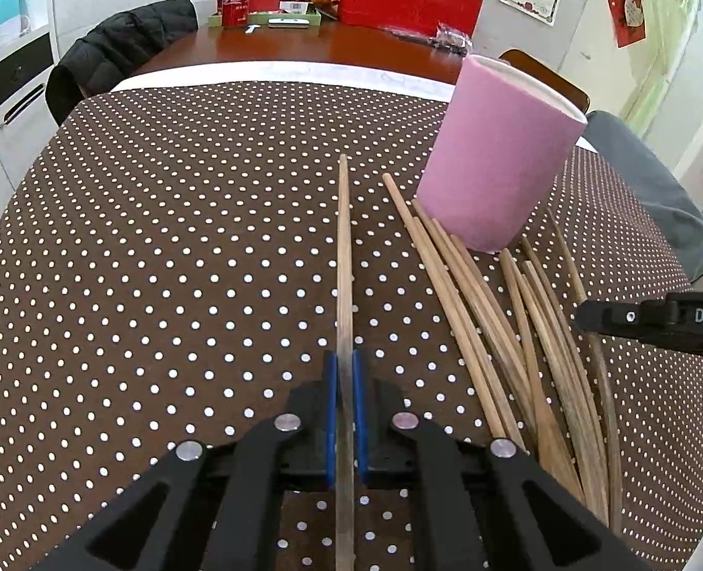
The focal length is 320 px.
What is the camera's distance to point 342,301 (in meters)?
0.128

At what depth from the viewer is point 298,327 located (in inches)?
4.98

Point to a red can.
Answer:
[234, 4]

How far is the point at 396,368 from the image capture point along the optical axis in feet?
0.415

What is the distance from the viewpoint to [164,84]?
25.0 centimetres

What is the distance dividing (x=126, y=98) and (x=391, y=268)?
1.045ft

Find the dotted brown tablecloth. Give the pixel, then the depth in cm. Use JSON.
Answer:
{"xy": [159, 244], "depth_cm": 13.4}

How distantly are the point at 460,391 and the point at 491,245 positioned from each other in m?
0.094

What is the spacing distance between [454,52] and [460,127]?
78.0 centimetres

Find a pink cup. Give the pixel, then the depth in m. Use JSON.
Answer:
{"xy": [494, 161], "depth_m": 0.143}

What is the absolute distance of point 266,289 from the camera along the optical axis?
133 millimetres

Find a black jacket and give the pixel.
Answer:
[117, 48]

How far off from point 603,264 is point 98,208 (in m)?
0.368

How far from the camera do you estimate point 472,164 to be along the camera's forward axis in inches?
6.06

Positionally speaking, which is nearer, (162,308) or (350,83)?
(162,308)

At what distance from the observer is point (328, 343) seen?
0.412 feet

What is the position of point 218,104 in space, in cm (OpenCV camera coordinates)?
(-11.5, -15.8, 22.6)

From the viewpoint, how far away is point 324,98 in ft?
0.853

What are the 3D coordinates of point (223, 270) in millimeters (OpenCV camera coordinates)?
(-57, -7, 134)

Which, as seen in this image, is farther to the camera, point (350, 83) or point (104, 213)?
point (350, 83)
